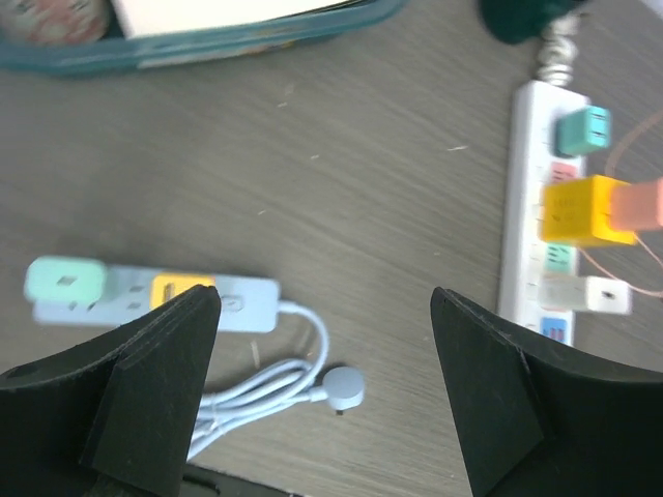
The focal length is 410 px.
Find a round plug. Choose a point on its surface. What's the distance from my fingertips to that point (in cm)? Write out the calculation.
Where the fingertips would meet: pixel (323, 300), depth ≈ 14.9 cm
Round plug: pixel (343, 386), depth ≈ 34.8 cm
Forward = object depth - fingertip depth = 34.8 - 14.9 = 19.9 cm
Right of the fingertips ≈ 1.3 cm
Down from the fingertips ≈ 9.8 cm
Total distance = √(forward² + right² + down²) = √(19.9² + 1.3² + 9.8²) = 22.2 cm
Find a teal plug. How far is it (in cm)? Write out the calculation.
Location: (582, 130)
Edge pixels: (579, 109), (584, 155)
Span in pixels = √((584 - 579)² + (155 - 109)²) = 46 px
True span ≈ 4.5 cm
Distance = focal length · true span / span in pixels = 410 · 4.5 / 46 = 40.1 cm
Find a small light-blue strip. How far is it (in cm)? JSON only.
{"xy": [243, 302], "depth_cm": 32.5}
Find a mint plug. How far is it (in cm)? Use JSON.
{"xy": [64, 282], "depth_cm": 25.1}
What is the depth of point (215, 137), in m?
0.35
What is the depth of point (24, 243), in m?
0.30
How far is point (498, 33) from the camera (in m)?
0.44
